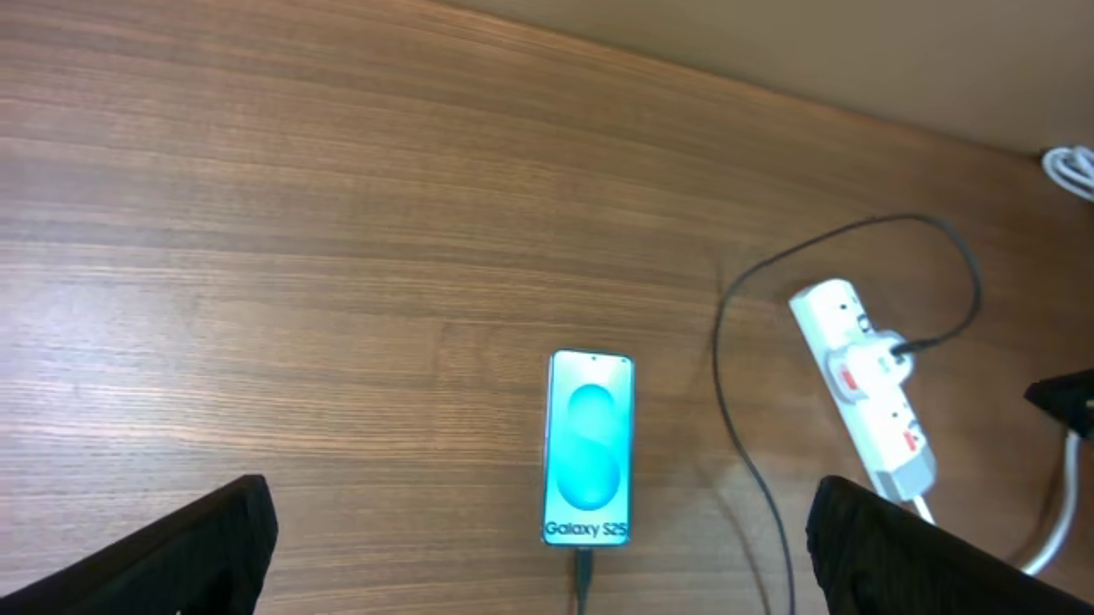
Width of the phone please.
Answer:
0.068 m
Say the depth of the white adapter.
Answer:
0.465 m or so.
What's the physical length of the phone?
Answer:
Estimated 0.145 m.
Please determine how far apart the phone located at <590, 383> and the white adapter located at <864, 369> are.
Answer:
About 0.235 m apart.
